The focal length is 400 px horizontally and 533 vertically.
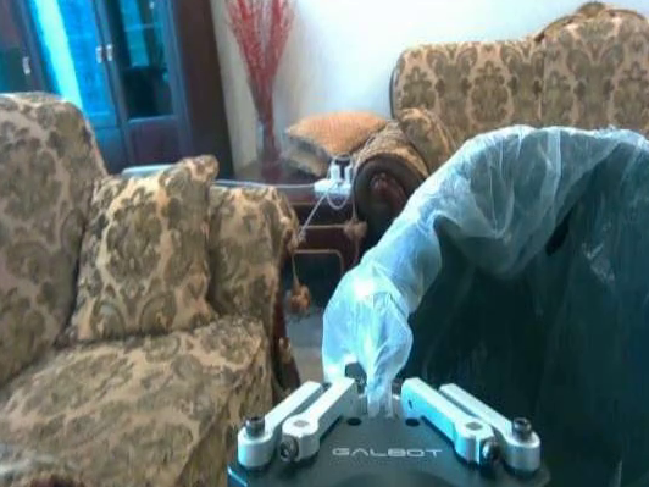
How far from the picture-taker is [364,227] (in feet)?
5.425

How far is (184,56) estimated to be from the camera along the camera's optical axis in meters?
2.261

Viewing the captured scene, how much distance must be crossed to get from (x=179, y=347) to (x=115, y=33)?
6.110 feet

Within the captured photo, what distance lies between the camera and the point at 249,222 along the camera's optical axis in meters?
1.202

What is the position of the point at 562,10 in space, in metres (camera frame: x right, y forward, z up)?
(1.267, 1.988, 0.929)

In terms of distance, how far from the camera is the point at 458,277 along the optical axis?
222 mm

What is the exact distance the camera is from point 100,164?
134.8cm

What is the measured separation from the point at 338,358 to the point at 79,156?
4.580 feet

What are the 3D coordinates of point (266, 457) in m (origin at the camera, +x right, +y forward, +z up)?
(-0.017, 0.122, -0.049)

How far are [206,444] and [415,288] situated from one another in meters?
0.752

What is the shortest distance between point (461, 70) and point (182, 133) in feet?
5.157

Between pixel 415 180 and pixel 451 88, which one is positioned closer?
pixel 415 180

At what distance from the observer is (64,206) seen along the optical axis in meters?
1.232

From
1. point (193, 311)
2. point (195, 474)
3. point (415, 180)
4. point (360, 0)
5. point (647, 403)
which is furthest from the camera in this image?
point (360, 0)

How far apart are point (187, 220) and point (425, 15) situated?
65.97 inches

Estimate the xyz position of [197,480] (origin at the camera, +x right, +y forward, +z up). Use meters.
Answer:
(-0.243, 0.780, -0.341)

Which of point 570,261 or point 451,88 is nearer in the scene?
point 570,261

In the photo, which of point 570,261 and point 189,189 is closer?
point 570,261

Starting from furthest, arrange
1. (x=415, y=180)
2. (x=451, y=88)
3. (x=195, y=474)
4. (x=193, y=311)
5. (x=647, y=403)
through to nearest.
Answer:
(x=451, y=88), (x=415, y=180), (x=193, y=311), (x=195, y=474), (x=647, y=403)

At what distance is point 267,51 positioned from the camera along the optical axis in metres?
2.353

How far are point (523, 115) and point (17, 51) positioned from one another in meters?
2.932

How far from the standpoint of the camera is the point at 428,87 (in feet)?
6.502

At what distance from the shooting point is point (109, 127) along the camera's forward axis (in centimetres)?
245.7
